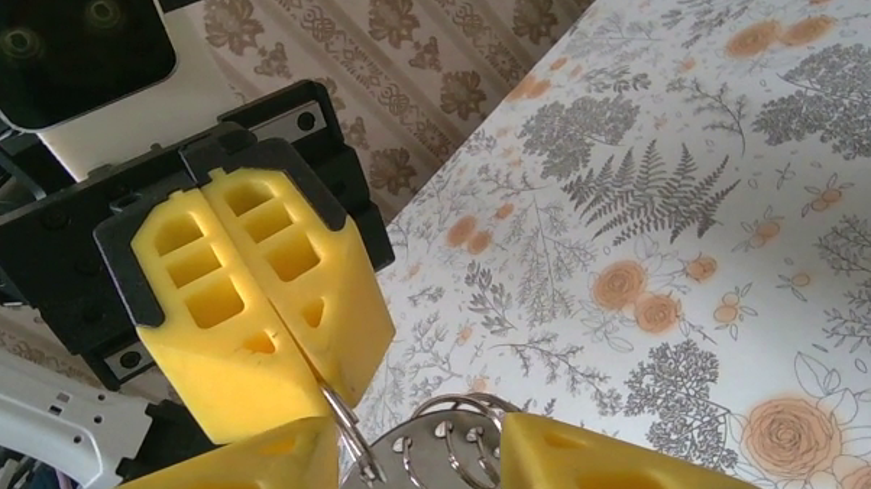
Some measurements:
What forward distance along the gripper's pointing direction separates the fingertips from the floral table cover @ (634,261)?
0.281 metres

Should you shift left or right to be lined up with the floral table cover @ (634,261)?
right

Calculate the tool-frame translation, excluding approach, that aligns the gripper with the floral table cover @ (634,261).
0.159 metres to the right, 0.121 metres down

